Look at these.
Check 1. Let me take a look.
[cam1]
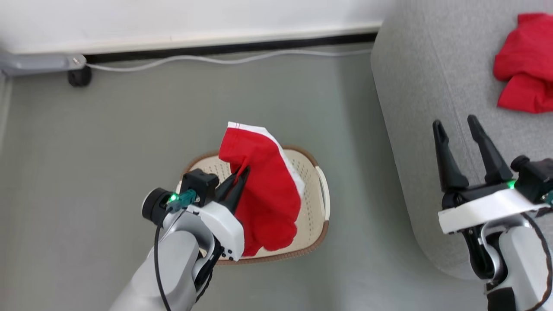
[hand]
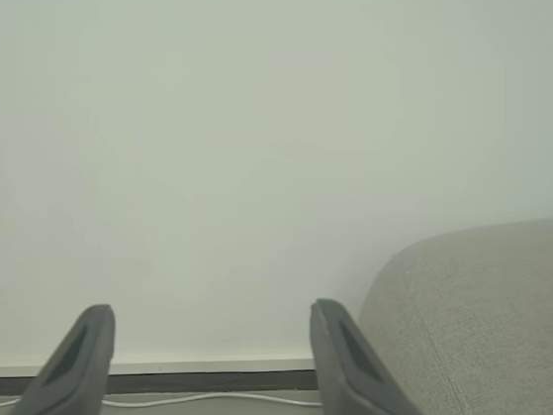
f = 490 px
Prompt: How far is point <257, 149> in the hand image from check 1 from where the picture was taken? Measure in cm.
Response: 65.3

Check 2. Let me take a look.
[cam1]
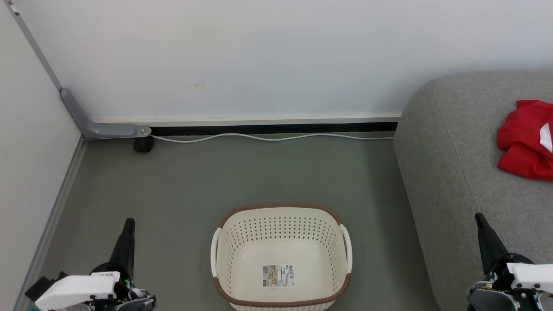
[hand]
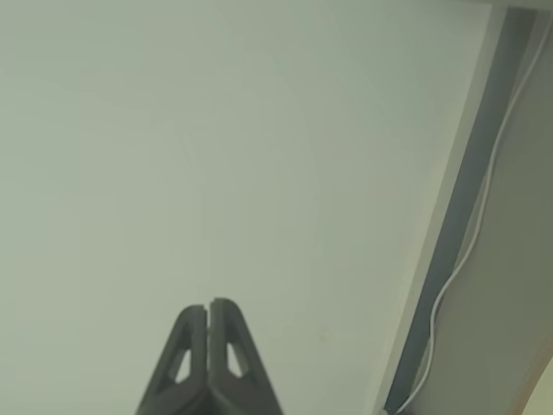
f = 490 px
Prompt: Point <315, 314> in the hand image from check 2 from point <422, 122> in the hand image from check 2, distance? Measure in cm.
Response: 36.0

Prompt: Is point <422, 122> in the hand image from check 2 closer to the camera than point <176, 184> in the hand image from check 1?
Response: no

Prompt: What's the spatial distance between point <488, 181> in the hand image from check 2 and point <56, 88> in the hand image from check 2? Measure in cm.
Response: 66.2

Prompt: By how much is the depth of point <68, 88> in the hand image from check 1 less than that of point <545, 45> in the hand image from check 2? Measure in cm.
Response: 12.2

